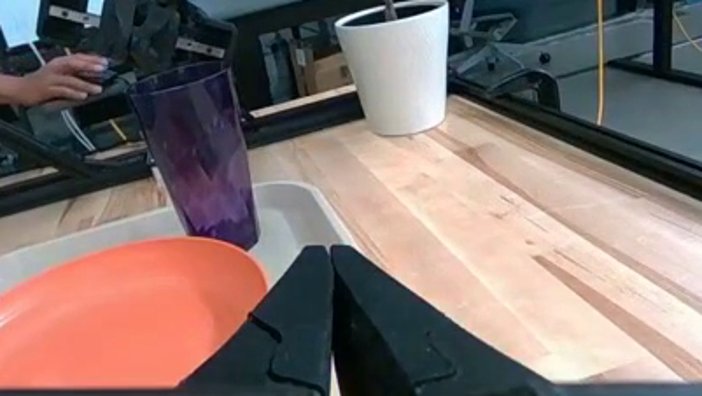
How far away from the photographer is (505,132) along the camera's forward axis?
2.145 feet

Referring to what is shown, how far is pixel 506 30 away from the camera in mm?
4015

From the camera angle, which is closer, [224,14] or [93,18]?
[93,18]

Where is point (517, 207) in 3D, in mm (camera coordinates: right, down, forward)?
(137, 7, 497)

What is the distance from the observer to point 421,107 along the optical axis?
0.69 metres

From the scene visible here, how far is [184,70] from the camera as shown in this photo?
509mm

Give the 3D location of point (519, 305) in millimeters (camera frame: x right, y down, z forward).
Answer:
(105, 68, 380)

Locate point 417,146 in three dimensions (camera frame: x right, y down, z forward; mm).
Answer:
(74, -60, 662)

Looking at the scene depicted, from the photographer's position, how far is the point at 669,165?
48.7 cm

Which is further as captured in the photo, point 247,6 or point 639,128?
point 639,128

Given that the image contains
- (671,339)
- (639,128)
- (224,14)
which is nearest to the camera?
(671,339)

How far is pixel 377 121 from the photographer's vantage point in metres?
0.71

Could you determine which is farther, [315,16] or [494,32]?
[494,32]

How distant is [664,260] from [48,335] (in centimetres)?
44.6

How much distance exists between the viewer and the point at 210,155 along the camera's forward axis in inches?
18.25

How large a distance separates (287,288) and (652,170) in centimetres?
49.3

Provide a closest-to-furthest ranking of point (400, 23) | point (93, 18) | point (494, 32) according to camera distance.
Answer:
point (93, 18)
point (400, 23)
point (494, 32)

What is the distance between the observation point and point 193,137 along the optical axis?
0.45m

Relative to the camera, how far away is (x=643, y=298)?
36.9cm

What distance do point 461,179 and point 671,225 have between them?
18.1 cm

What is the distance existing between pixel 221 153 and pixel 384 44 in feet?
0.85

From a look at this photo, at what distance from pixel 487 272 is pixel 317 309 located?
35.8 centimetres

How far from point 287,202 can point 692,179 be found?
333 mm
